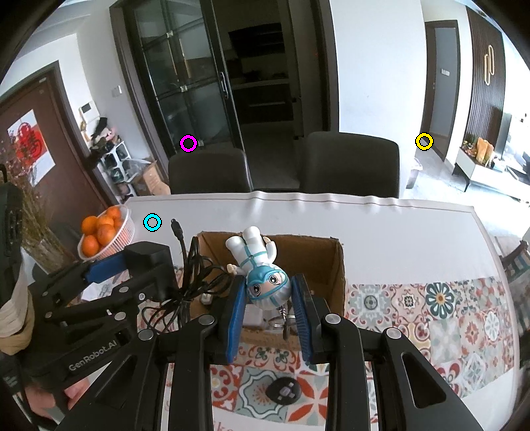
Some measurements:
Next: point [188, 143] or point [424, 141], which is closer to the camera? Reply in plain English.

That would be point [188, 143].

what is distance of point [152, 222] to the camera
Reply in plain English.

24.9 inches from the camera.

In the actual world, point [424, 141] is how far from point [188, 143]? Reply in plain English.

My estimate is 133.8 inches.

